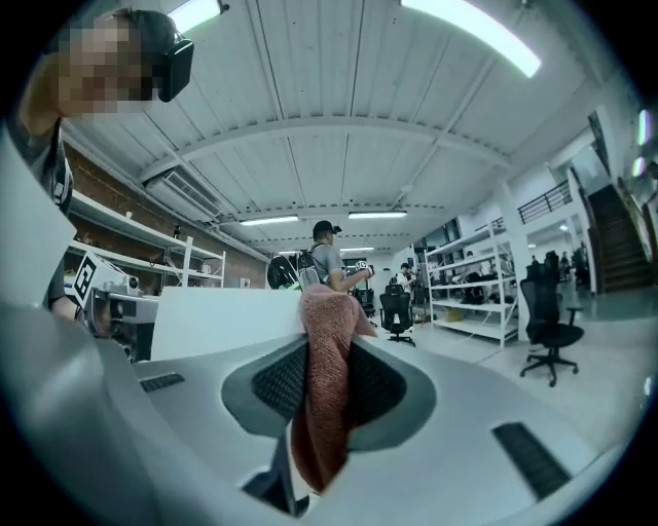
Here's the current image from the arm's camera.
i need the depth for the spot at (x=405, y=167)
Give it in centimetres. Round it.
Maybe 206 cm.
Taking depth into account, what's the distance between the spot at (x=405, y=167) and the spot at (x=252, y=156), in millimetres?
Roughly 2243 mm in a straight line.
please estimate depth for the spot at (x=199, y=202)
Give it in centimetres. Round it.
Its depth is about 227 cm.
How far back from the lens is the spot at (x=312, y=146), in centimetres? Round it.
Roughly 171 cm from the viewpoint.
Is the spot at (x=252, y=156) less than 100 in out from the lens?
yes
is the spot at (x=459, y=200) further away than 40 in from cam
yes
